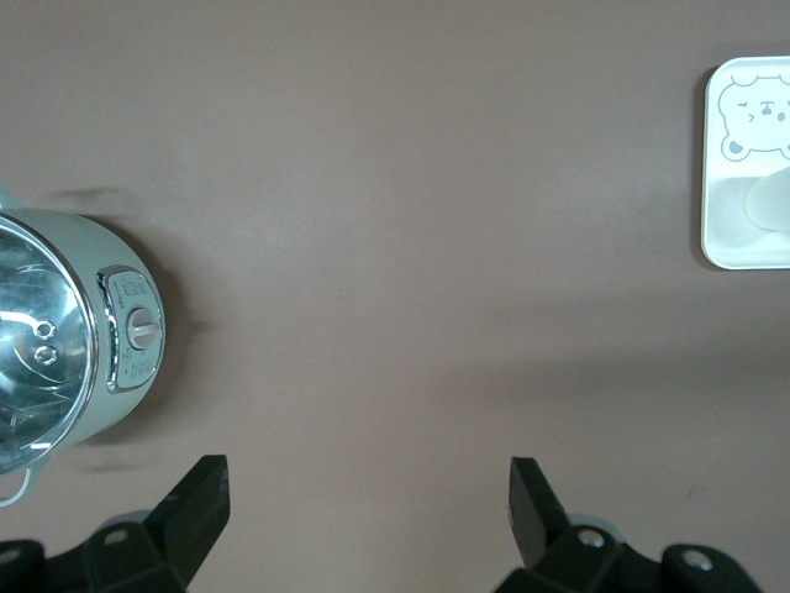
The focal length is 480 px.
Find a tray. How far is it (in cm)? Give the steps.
Location: (741, 253)
Opposite edges: (744, 57), (744, 269)
Size in the image = 269 - 57 = 212 px
Physical size ~ 22.4 cm
Depth = focal length * physical size / size in the image = 480 * 22.4 / 212 = 50.7 cm
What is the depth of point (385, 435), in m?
0.548
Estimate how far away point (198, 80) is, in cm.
52.1
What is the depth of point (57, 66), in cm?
52.2
